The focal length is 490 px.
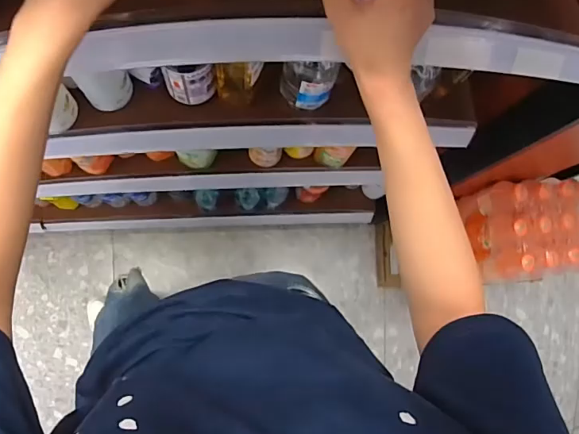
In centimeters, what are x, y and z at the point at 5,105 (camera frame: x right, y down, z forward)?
(-16.6, -7.1, 25.0)

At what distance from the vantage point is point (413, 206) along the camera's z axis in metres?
0.386

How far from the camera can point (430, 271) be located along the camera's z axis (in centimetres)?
38.2

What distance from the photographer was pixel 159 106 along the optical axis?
0.669 m

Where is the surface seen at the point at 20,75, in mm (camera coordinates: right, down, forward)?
(-153, -88, 247)

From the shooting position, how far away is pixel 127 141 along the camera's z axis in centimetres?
88.0

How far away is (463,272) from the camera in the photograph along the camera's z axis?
39.1 cm

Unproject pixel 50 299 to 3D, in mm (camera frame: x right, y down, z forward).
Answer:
(-754, 265, 1400)

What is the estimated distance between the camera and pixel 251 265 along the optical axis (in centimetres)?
151.3

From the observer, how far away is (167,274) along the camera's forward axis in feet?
4.712

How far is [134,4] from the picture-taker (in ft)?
1.167

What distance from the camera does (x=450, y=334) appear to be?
0.380 metres
